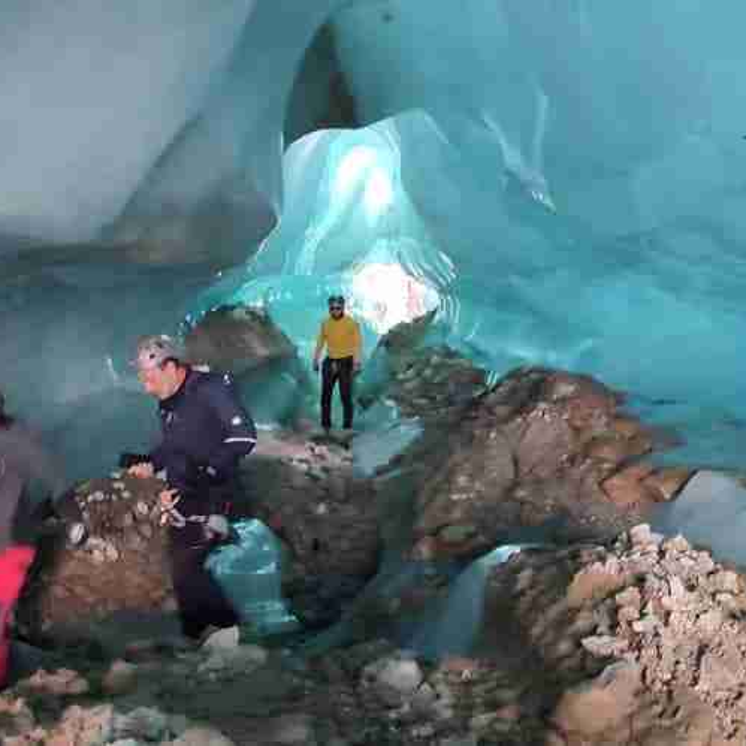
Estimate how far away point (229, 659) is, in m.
2.902
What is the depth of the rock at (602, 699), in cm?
226.2
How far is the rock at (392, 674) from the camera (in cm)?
265.8
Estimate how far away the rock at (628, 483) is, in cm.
432.8
